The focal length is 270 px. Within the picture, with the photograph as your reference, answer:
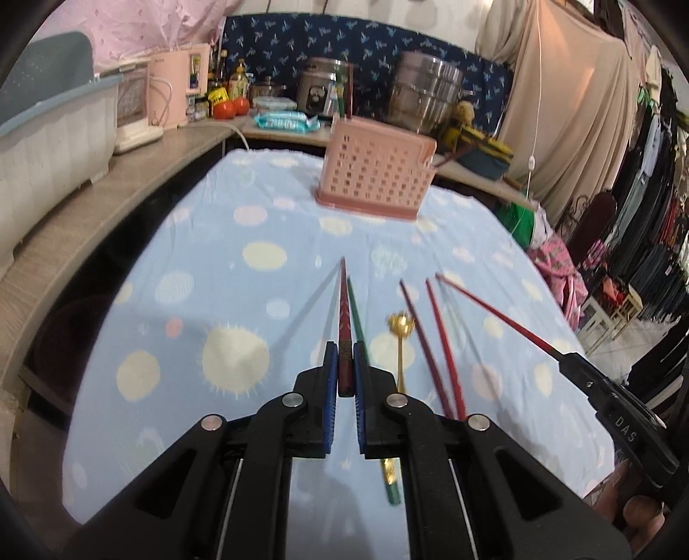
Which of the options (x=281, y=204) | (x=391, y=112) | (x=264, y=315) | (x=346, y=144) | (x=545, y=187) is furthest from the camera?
(x=545, y=187)

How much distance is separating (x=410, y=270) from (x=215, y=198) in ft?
1.018

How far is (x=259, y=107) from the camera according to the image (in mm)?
731

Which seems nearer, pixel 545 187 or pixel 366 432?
pixel 366 432

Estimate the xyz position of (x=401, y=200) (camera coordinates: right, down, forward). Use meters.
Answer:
(0.096, -0.134, 0.433)

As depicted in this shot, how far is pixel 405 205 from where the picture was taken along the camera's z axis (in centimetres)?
44.2

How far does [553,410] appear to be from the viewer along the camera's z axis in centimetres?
22.3

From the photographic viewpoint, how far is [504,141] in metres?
1.026

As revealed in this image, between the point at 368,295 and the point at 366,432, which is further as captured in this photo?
the point at 368,295

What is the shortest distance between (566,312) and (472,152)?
762 millimetres

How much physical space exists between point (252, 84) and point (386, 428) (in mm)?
1326

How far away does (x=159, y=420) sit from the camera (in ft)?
0.476

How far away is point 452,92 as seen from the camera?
0.739m

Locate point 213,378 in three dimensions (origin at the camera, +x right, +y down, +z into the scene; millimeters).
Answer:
(-107, 81, 185)

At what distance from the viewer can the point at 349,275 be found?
0.311 metres

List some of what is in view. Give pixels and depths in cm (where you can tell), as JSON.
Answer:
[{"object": "blue spotted tablecloth", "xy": [207, 276], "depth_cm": 25.7}, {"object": "pink basket", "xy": [376, 175], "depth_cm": 39.1}, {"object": "dark red chopstick", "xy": [343, 310]}]

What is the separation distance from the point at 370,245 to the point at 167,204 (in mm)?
343

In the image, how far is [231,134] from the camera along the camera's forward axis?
0.564 metres
